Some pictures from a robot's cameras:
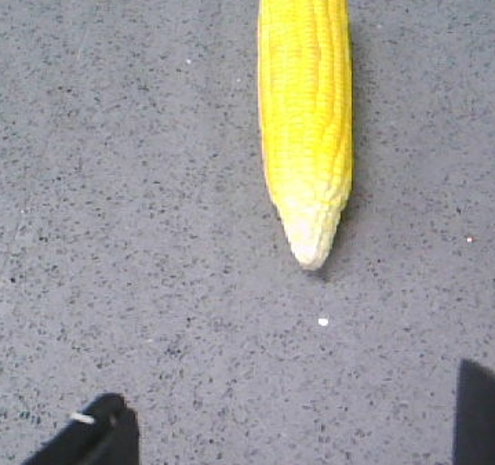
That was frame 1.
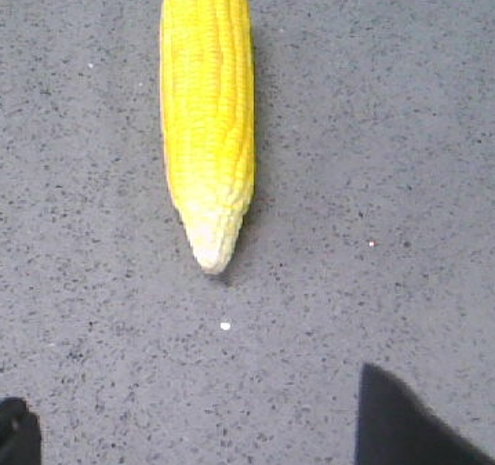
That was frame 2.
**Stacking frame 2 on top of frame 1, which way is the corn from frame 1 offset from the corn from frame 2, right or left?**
right

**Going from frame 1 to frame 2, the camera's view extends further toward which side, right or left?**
right

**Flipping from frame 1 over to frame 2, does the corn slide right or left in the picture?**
left

